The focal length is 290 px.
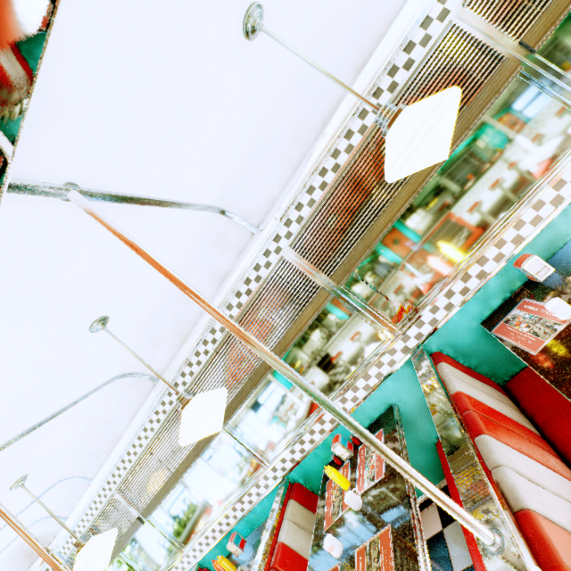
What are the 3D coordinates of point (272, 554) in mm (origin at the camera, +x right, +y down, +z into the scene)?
(-108, 2245, 2383)

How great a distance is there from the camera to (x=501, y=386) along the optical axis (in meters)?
2.31

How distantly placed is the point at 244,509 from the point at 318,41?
176 inches

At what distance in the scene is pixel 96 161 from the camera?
3.79ft

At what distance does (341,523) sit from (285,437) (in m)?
1.03

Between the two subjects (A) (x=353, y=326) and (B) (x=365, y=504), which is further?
(A) (x=353, y=326)

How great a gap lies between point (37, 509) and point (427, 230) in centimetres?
557

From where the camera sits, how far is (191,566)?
3684mm

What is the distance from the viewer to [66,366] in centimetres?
198

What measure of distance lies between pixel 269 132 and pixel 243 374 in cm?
225

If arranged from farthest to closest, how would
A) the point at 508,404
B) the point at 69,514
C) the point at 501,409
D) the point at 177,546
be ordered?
the point at 69,514
the point at 177,546
the point at 508,404
the point at 501,409

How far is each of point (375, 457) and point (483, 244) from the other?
1.84m

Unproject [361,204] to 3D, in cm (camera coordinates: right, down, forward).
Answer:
(61, -65, 229)

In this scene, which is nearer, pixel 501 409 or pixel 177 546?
pixel 501 409

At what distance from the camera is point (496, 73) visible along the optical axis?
191 cm

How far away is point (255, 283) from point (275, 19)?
183 cm

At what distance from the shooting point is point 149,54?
3.45 ft

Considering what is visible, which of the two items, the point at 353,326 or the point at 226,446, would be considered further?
the point at 226,446

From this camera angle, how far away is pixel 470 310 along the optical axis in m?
2.26

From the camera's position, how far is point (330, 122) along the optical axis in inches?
84.3

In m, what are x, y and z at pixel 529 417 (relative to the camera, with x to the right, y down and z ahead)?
(1.64, 0.89, 1.91)

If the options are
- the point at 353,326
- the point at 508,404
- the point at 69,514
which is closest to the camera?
the point at 508,404

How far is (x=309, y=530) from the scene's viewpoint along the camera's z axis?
262 cm
